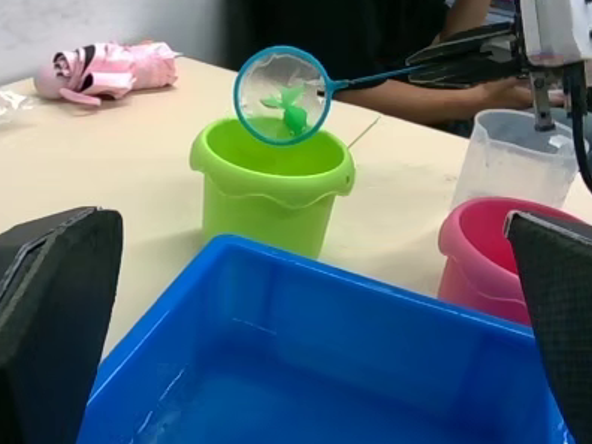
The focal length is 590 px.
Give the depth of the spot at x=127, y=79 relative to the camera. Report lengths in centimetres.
It's about 68 centimetres away.

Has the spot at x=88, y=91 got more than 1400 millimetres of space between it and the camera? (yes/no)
no

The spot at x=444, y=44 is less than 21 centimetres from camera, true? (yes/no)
no

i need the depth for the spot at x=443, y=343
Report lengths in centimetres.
Somewhere near 31 centimetres.

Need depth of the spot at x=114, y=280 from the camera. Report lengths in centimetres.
10 centimetres from the camera.

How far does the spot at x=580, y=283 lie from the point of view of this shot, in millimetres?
Somewhere near 79 millimetres.

